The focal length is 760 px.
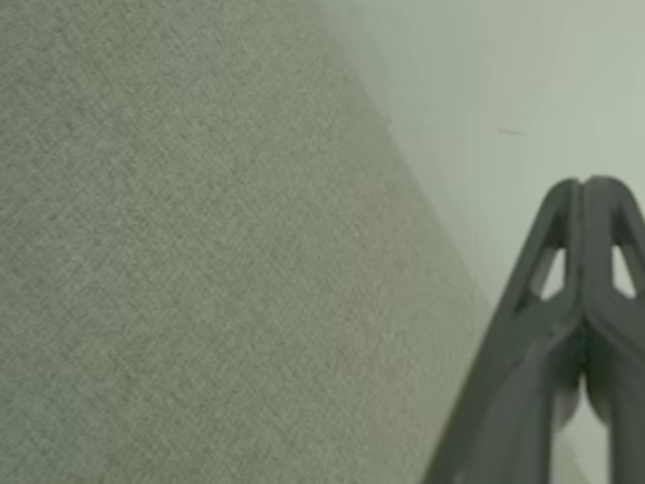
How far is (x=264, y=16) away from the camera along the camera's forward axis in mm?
373

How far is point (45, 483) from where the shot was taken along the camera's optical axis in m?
0.244

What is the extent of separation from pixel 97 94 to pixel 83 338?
77 mm

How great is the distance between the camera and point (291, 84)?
385mm

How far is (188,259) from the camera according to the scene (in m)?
0.300

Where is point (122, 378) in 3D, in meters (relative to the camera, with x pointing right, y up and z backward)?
(-0.058, -0.040, -0.268)

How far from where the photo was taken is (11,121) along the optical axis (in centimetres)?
24.5

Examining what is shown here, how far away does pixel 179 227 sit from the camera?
11.72 inches

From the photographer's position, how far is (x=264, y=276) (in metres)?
0.336

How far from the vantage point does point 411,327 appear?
1.463 feet

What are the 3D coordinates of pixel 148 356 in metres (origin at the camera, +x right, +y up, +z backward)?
(-0.052, -0.035, -0.277)

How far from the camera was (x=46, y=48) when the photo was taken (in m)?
0.259

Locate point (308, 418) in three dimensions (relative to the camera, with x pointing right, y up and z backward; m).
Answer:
(-0.004, -0.073, -0.345)

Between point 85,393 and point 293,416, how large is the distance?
0.330 ft

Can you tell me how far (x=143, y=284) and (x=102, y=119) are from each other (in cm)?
5.5
